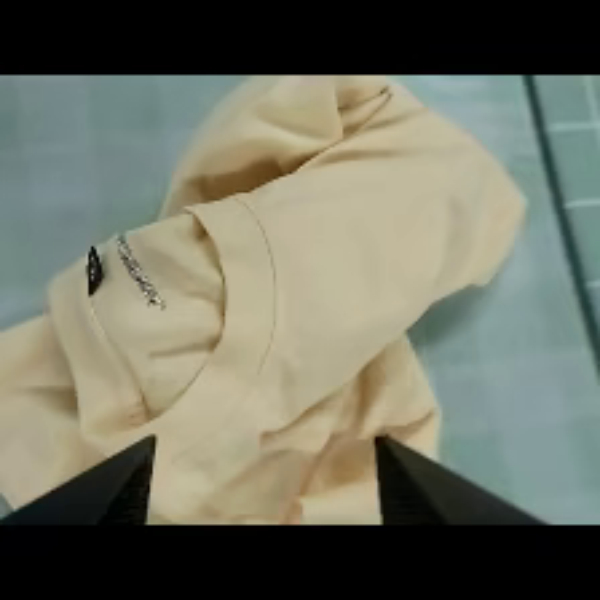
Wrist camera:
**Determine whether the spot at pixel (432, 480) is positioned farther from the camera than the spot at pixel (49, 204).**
No.

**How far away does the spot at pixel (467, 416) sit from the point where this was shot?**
About 35.1 cm.

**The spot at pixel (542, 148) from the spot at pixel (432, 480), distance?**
About 29.6 cm.

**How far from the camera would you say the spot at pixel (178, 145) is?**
About 36.8 cm.

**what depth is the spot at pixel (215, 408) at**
About 28.7 cm.

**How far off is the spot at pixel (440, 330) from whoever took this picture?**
About 36.1 cm.

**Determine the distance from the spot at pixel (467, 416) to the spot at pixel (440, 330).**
About 5.2 cm.

